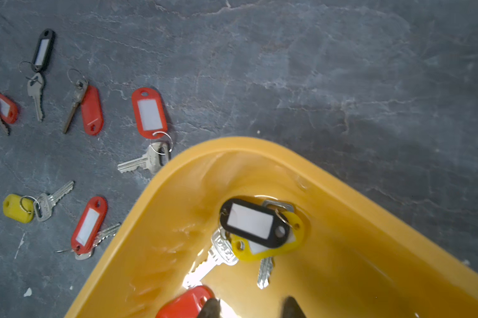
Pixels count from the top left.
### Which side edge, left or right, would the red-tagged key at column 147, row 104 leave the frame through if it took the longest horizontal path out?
right

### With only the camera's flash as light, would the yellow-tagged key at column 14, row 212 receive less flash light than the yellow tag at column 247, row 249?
yes

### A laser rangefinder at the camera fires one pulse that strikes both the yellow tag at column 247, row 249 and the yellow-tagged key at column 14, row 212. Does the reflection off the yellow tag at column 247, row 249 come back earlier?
yes

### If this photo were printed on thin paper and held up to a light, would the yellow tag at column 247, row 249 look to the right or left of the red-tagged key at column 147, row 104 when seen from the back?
left

